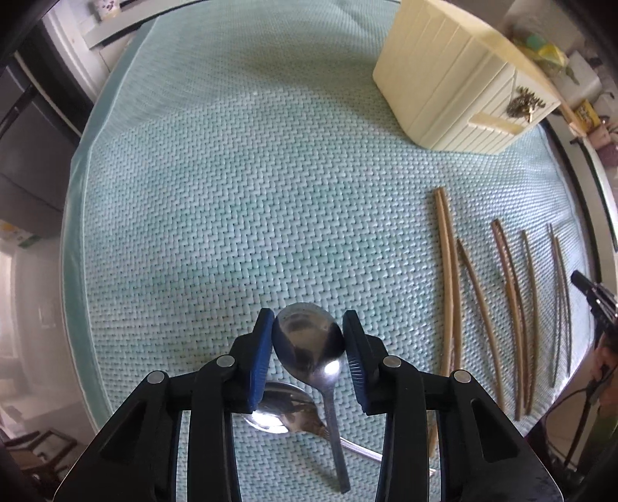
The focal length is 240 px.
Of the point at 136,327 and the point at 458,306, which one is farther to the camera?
the point at 458,306

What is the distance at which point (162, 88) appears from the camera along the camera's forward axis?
20.9cm

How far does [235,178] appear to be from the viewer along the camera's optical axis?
0.192 meters

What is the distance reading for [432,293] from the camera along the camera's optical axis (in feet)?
0.620

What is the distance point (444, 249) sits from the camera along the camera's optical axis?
19.5 cm

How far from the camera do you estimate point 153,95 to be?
0.206 meters

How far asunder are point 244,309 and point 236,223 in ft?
0.225

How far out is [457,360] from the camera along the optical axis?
17.6cm

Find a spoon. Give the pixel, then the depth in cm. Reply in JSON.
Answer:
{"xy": [309, 340], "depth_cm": 10.1}

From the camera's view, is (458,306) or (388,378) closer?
(388,378)

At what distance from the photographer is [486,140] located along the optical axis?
20.0 cm

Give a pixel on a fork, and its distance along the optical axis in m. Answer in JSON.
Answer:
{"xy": [319, 425], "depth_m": 0.127}

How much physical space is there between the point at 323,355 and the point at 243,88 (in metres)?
0.273

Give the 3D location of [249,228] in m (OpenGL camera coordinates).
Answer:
(-0.046, 0.021, -0.185)

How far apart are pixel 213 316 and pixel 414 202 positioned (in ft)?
0.661

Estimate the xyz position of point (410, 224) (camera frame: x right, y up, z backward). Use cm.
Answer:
(9.3, 2.8, -20.0)

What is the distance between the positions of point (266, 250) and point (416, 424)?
0.514ft

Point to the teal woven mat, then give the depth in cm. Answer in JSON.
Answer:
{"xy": [232, 193], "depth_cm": 18.9}

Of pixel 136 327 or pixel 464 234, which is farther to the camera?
pixel 464 234

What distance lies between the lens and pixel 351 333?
0.323 feet
